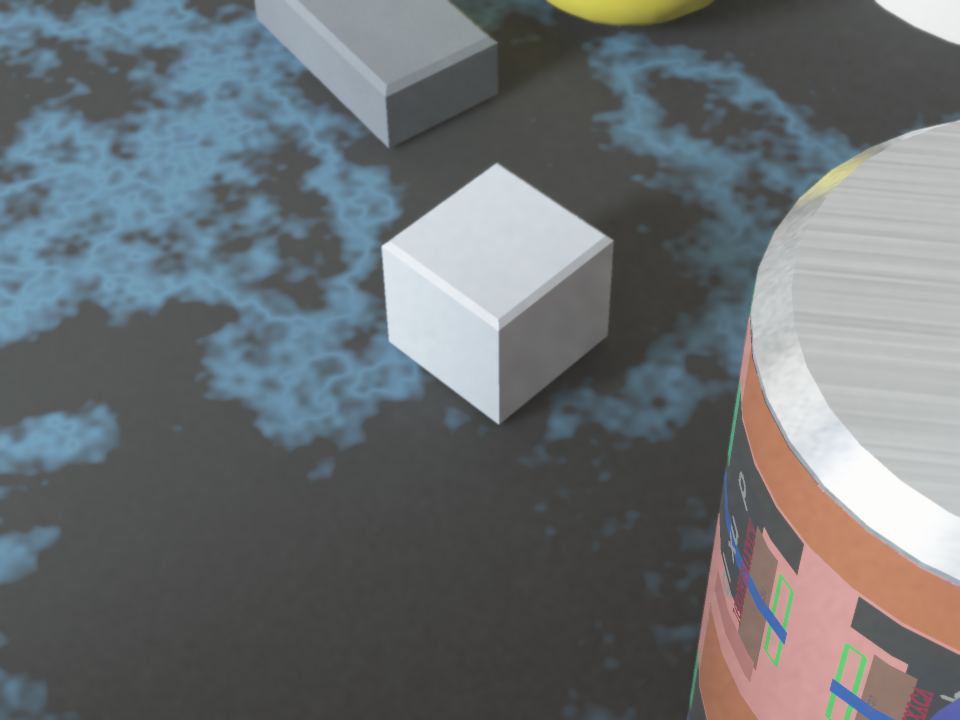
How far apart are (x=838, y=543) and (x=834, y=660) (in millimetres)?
20

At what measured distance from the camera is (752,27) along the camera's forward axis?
0.399 meters

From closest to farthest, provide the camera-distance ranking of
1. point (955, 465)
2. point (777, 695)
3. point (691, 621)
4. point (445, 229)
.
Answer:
point (955, 465) → point (777, 695) → point (691, 621) → point (445, 229)

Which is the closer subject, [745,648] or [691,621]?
[745,648]

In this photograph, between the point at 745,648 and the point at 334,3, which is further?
the point at 334,3

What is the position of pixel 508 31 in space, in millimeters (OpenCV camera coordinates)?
(6, -73, 399)

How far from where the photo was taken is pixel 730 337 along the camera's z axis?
13.42 inches

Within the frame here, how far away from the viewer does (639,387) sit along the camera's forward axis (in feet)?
1.094

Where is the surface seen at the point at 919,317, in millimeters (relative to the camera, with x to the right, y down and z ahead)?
(48, -5, 197)

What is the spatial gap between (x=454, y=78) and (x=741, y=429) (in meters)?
0.179

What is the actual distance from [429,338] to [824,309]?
13.7 cm

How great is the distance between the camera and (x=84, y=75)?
391 mm

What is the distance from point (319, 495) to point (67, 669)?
0.173 feet

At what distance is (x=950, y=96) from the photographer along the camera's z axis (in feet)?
1.259

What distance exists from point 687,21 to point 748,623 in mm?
209

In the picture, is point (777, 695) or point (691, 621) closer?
point (777, 695)

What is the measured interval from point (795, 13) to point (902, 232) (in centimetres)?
20.7

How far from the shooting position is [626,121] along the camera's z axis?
0.380 meters

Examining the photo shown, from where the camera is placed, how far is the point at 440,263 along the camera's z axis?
1.035 ft

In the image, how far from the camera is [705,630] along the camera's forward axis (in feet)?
0.816

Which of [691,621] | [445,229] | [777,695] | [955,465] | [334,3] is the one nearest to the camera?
[955,465]

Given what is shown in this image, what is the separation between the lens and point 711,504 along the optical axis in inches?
12.44

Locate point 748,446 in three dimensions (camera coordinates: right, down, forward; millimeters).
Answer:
(31, 10, 207)
